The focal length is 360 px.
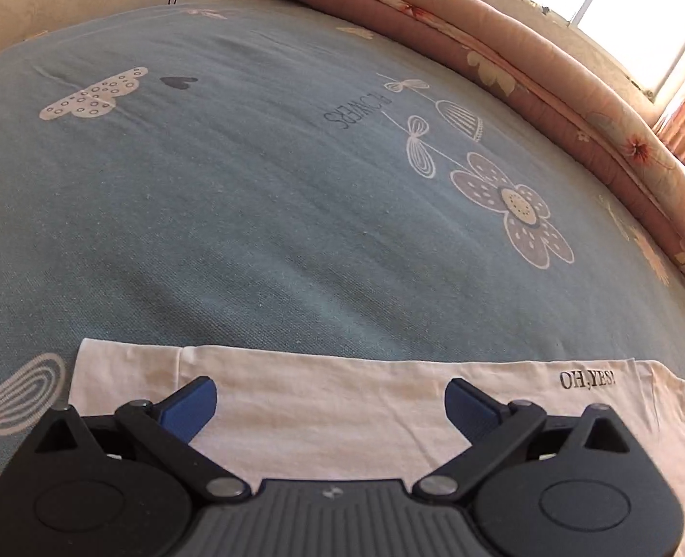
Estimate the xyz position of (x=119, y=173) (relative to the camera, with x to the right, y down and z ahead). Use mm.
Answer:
(-155, -76, 211)

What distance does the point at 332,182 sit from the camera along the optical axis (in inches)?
10.77

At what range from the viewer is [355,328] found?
20.1cm

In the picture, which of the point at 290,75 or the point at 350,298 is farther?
the point at 290,75

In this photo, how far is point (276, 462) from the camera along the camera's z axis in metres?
0.143

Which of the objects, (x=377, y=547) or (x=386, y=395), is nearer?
(x=377, y=547)

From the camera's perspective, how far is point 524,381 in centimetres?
21.6

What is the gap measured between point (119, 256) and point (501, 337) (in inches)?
9.92

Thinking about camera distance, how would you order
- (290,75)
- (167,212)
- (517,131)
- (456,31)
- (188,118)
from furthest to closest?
(456,31), (517,131), (290,75), (188,118), (167,212)

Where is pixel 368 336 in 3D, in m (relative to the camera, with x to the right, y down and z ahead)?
(0.015, 0.033, 0.201)

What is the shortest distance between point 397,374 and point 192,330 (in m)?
0.110

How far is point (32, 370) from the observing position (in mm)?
123

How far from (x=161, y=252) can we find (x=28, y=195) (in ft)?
0.402

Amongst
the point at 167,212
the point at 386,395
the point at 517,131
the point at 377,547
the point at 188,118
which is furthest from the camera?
the point at 517,131

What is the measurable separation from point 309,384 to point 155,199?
0.498 feet

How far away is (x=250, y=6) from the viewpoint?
61.7cm

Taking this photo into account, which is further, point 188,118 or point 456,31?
point 456,31

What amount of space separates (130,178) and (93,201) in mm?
32

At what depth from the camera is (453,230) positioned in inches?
11.39

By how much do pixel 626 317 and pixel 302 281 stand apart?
1.298 ft

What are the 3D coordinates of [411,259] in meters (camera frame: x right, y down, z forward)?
(0.048, -0.013, 0.249)

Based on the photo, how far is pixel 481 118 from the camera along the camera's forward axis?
527 mm

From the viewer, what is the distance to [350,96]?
0.392 m
